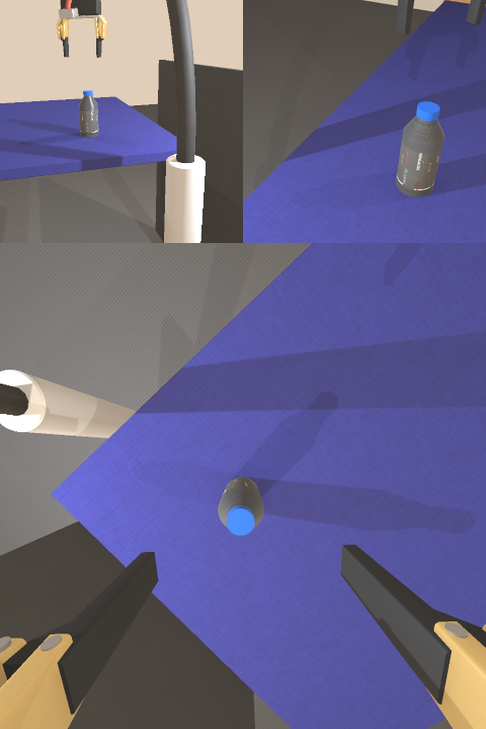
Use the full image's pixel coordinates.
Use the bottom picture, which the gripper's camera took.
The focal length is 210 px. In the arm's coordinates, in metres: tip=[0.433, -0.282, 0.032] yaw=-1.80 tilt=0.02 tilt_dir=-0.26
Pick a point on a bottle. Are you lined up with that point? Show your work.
Bottle: pixel (241, 499)
Spot straight below the gripper: (246, 504)
Error right in the picture ≈ -0.005 m
Error up in the picture ≈ 0.005 m
Picture right, in the arm's axes = (cos(yaw), sin(yaw)) = (cos(-1.80), sin(-1.80)) = (-0.227, -0.974)
Picture up, in the arm's axes = (-sin(yaw), cos(yaw)) = (0.974, -0.227)
Move = error right · picture right + error up · picture up = -0.005 · (-0.227, -0.974) + 0.005 · (0.974, -0.227) = (0.006, 0.004) m
Goal = tip + move = (0.433, -0.282) + (0.006, 0.004) = (0.439, -0.278) m
Length of the move = √(0.006² + 0.004²) = 0.007 m
Lined up (within 0.02 m)? 0.007 < 0.02, so yes
